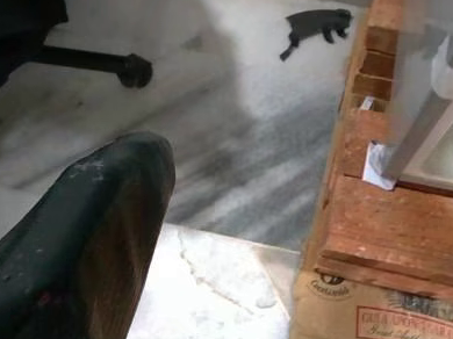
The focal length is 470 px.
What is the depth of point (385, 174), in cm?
51.9
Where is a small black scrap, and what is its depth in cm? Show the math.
Pixel: (316, 28)
Endpoints: (288, 37), (351, 14)
Size in pixels = sqrt((351 - 288)^2 + (37 - 14)^2) = 67 px
Actual size ≈ 12.8 cm
Distance from the camera = focal length * actual size / size in pixels = 470 * 12.8 / 67 = 89.8 cm
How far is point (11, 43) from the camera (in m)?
0.451
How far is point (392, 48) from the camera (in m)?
0.686
